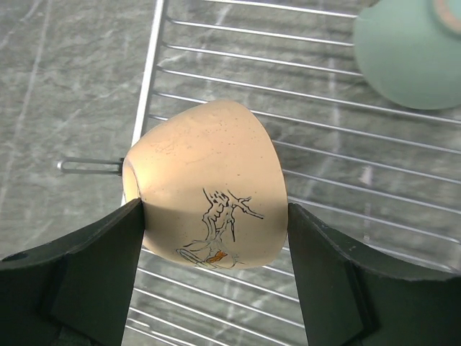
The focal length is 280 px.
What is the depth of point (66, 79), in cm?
35.9
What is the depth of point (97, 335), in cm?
9.4
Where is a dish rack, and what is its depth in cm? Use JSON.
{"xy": [372, 165], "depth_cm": 28.2}
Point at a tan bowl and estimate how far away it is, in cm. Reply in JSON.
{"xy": [204, 171], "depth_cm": 13.9}
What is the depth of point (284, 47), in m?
0.29
